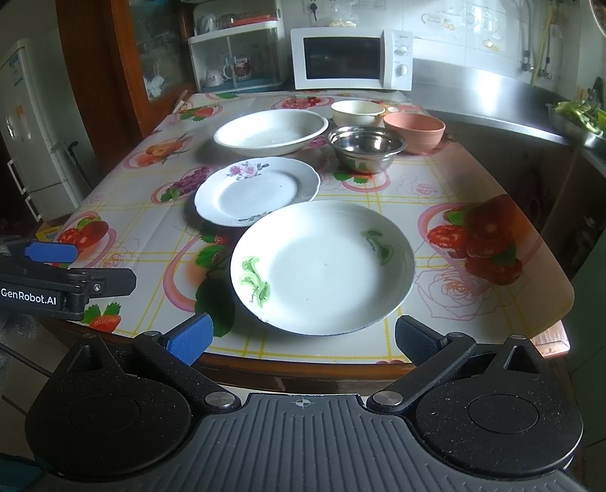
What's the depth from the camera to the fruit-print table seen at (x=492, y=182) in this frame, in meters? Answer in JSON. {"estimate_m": 0.327}
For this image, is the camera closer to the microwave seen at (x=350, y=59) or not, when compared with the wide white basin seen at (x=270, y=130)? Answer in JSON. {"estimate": false}
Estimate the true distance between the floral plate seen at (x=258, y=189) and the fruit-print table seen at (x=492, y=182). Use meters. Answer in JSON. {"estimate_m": 0.342}
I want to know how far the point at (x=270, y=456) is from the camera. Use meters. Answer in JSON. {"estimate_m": 0.040}
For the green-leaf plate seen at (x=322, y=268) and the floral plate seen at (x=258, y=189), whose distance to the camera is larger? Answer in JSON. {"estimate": "floral plate"}
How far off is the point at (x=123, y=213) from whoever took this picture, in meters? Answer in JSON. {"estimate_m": 0.420}
